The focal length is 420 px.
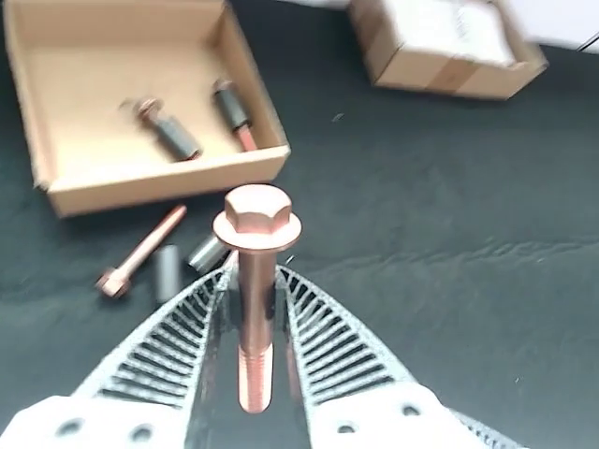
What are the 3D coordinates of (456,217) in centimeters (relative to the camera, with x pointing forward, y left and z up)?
(39.6, -15.3, 0.0)

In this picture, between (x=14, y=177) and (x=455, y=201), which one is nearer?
(x=14, y=177)

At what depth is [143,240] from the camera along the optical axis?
277 millimetres

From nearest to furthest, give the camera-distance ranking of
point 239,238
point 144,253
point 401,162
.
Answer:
point 239,238
point 144,253
point 401,162

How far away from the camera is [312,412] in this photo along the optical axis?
0.258 ft

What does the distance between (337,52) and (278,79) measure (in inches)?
3.45

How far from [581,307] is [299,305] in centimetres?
39.9

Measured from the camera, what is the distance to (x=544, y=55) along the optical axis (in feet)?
1.967

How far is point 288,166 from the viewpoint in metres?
0.348

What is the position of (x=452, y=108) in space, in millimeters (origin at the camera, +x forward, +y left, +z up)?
(469, -177, 121)

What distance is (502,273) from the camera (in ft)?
1.266

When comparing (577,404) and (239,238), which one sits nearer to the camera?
(239,238)

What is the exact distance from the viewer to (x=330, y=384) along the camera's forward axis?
0.287ft

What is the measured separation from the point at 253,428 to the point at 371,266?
0.147 meters

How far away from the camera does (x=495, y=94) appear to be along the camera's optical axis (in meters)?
0.495

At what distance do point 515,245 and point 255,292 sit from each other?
0.363 meters

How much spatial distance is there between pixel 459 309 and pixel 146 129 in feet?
0.922

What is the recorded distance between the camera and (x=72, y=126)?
284mm

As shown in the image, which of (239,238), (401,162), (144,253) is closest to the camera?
(239,238)

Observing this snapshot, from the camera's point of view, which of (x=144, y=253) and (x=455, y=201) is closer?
(x=144, y=253)

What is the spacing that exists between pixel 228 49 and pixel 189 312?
28.6 cm

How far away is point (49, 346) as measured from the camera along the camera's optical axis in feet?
0.761

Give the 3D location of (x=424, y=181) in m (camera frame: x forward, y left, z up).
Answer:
(0.402, -0.125, 0.035)
